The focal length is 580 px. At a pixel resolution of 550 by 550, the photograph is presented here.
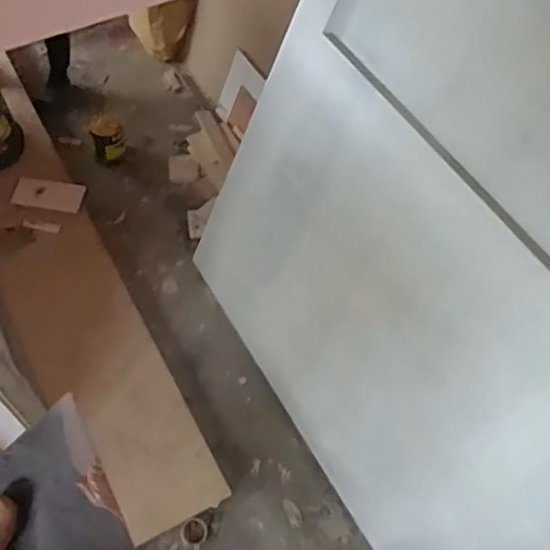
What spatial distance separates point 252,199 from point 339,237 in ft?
1.197

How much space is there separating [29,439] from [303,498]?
1.990 m

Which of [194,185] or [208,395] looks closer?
[208,395]

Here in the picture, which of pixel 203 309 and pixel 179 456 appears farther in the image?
pixel 203 309

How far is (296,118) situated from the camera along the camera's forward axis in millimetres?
1921

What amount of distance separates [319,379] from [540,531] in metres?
0.831

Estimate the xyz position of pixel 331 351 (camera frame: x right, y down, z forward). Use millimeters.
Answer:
(200, 276, 2090)

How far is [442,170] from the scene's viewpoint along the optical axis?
1671 millimetres

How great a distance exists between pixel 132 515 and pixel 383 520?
0.879 m

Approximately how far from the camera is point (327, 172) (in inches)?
76.20

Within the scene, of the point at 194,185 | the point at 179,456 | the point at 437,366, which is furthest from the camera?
the point at 194,185

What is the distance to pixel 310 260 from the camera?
6.846 feet

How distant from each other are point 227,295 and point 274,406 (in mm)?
471

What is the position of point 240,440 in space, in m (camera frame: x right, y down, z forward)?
(-0.134, 0.643, 2.217)

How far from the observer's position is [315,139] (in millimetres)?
1912

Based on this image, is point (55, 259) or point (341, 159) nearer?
point (341, 159)

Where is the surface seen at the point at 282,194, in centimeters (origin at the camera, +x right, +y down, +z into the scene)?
(2.3, -27.9, 206.6)

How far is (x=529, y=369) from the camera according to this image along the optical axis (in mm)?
1589

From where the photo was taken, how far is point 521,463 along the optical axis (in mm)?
1646

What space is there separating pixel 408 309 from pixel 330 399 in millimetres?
482

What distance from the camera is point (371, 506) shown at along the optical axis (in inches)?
80.65

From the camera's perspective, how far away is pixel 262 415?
7.304 ft

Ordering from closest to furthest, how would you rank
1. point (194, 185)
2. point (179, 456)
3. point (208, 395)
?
point (179, 456) → point (208, 395) → point (194, 185)
